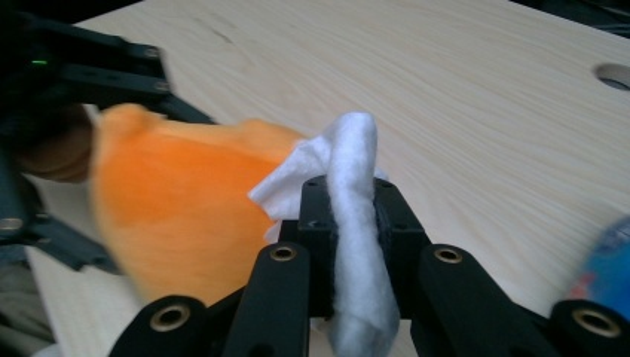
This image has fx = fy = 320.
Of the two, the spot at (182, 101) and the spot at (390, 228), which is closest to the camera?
The spot at (390, 228)

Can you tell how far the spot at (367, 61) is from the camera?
Roughly 0.362 m

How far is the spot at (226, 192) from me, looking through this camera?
Roughly 0.114 m

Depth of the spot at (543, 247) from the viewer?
Roughly 0.219 m

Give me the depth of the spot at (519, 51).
Roughly 0.364 m

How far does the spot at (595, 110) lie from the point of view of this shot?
Roughly 0.300 m

